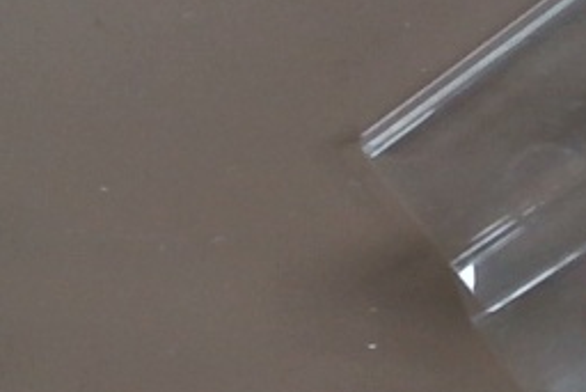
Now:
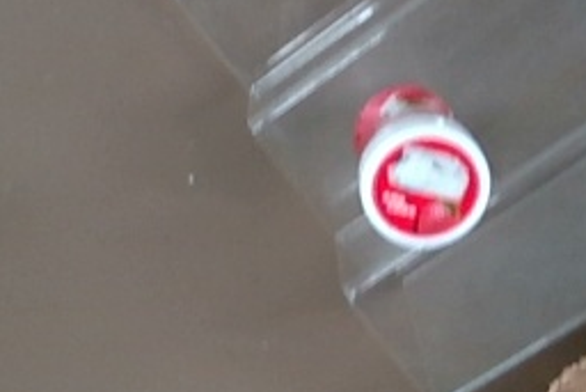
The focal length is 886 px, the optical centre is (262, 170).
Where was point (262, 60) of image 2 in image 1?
[465, 228]
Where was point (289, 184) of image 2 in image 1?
[482, 353]
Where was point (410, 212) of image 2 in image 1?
out of view
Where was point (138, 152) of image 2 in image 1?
[315, 318]
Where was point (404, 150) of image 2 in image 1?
out of view
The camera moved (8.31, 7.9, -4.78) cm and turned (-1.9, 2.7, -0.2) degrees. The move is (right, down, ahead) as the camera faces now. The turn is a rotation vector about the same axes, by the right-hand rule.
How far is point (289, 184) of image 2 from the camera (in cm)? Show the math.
In image 1: (482, 353)
Lens distortion: small
With the camera's turn undone = (482, 353) rotated by (1.9, -2.7, 0.2) degrees = (436, 321)
Disparity in x = 436 - 289 = 147 px
Pixels from centre = 436 - 262 = 174 px
Depth = (focal length * move right - pixels from centre * move ahead) / disparity = (886 * 8.31 - 174 * (-4.78)) / 147 = (7362.66 - (-831.72)) / 147 = 8194.38 / 147 = 55.7 cm
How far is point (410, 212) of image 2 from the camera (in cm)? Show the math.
In image 1: out of view, so can't triangulate
Estimated depth ≈ 37.5 cm
